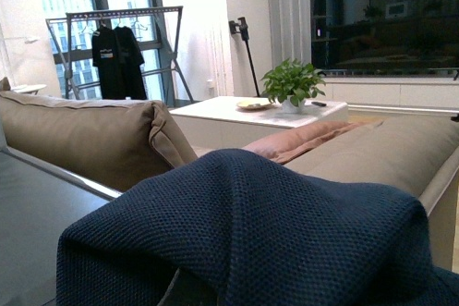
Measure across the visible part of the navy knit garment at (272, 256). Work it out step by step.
True size ~ 8.5 cm
Edge pixels: (57, 256), (430, 256)
Size in the image = 430 - 57 = 373 px
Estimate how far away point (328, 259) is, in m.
0.065
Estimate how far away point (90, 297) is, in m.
0.089
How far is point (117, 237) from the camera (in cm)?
8.2
